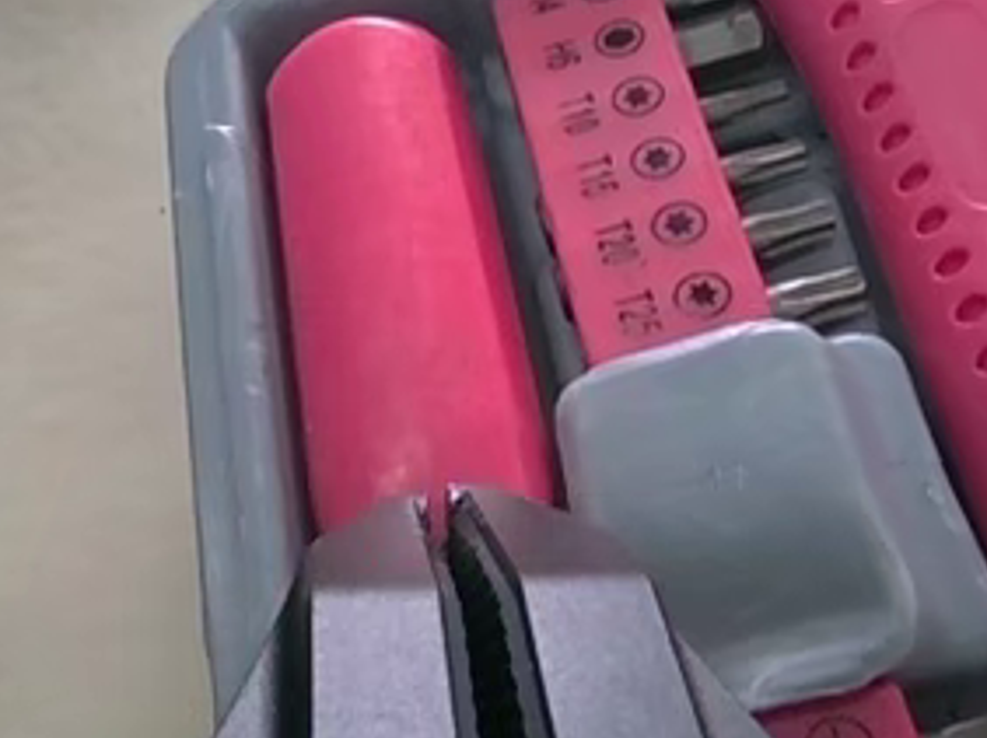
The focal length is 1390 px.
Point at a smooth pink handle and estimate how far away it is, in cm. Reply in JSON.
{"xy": [414, 372], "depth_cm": 11.6}
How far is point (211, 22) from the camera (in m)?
0.146
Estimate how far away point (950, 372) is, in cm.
11.1
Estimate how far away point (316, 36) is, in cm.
14.0
